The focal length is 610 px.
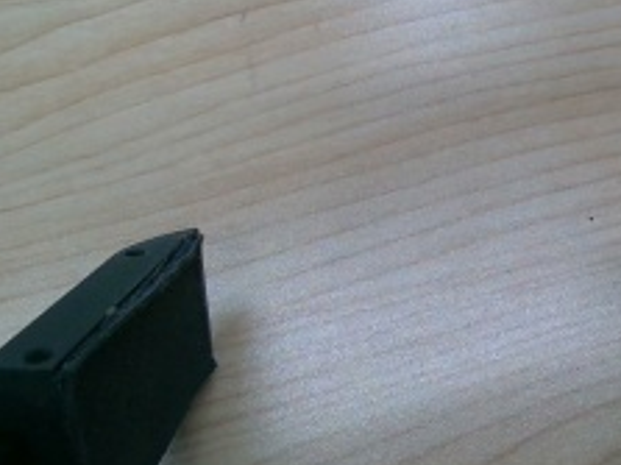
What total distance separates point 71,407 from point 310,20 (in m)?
0.100

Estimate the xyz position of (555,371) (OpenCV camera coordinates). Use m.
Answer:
(0.040, 0.023, 0.094)

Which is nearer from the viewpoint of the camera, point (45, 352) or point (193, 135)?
point (45, 352)

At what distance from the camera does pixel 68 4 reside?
0.149 meters

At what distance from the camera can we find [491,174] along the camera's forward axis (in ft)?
0.369

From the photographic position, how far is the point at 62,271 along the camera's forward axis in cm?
11.6

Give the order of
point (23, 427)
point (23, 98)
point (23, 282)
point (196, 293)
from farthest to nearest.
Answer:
point (23, 98), point (23, 282), point (196, 293), point (23, 427)

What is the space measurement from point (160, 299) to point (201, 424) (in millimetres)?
30

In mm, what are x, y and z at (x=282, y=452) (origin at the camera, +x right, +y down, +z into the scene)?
(-4, 34, 95)

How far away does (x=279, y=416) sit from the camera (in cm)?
9.8

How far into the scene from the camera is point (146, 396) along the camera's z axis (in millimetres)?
77

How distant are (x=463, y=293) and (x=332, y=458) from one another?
34 millimetres

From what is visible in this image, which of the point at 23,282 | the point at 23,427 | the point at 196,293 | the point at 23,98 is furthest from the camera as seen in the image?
the point at 23,98

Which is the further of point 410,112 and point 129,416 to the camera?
point 410,112

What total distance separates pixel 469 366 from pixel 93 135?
8.7 cm

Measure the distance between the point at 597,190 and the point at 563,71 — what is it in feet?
0.098

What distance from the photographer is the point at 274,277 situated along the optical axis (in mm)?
110

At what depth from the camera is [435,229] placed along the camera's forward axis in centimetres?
10.9

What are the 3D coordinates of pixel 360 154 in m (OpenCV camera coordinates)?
(0.010, -0.015, 0.119)

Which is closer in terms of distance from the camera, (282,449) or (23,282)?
(282,449)

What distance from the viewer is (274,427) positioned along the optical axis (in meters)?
0.097

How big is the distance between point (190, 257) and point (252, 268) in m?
0.025

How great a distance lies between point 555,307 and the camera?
0.099m
